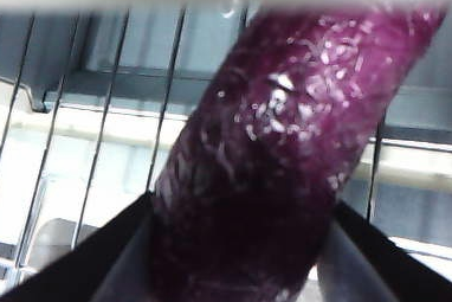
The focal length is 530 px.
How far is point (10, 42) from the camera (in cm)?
24.4
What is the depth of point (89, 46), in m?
0.272
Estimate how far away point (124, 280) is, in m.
0.102
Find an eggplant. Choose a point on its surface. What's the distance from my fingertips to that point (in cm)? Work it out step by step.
Where the fingertips would meet: at (238, 204), depth ≈ 13.4 cm
Eggplant: at (285, 117), depth ≈ 10.0 cm
Forward = object depth − fingertip depth = 10.0 − 13.4 = -3.4 cm
Right of the fingertips ≈ 0.9 cm
Down from the fingertips ≈ -2.3 cm
Distance = √(forward² + right² + down²) = √((-3.4)² + 0.9² + (-2.3)²) = 4.2 cm
